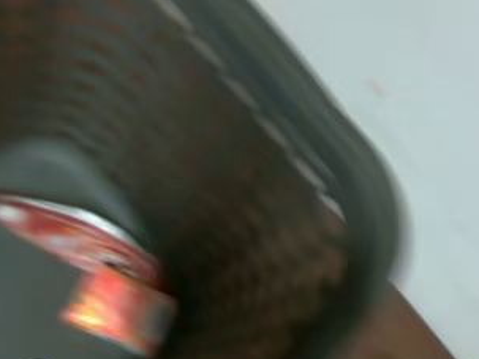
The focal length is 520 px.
**depth from camera for the red packet @ (119, 310)
(A) 422mm
(B) 273mm
(C) 176mm**
(A)

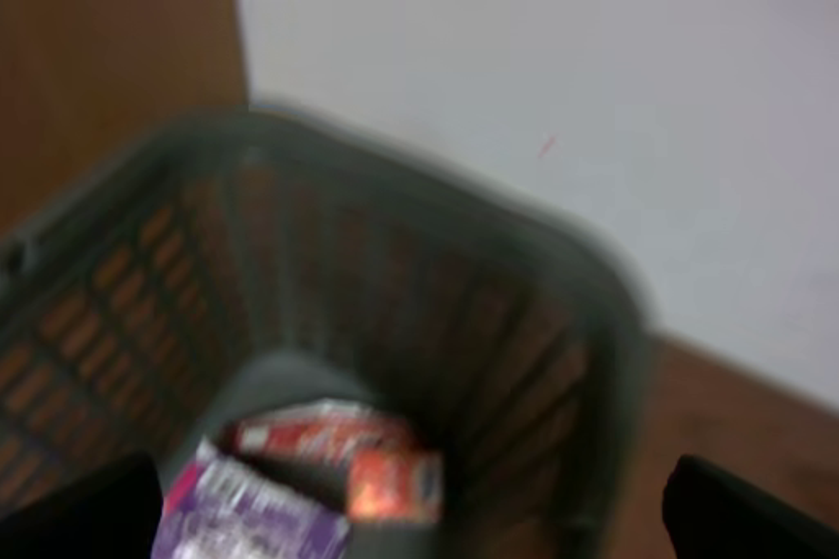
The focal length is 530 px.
**depth from camera for the basket @ (262, 272)
(A) 409mm
(B) 149mm
(C) 247mm**
(A)

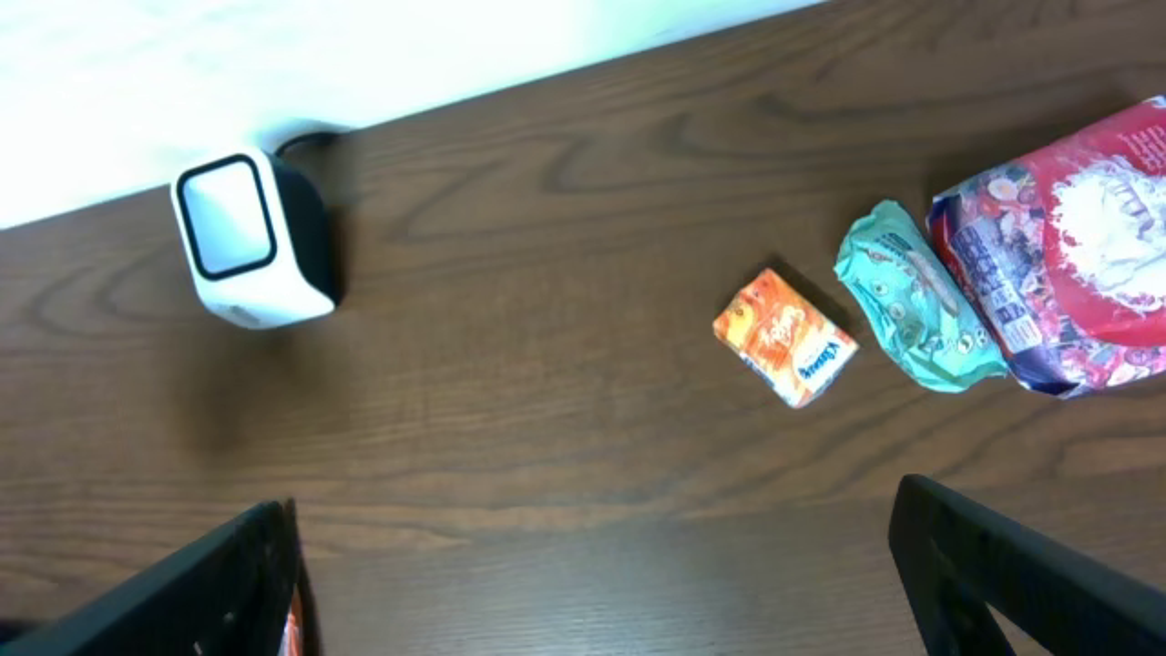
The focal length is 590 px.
**depth from camera for the teal pouch @ (937, 343)
(A) 328mm
(B) 2862mm
(C) 675mm
(D) 1390mm**
(A)

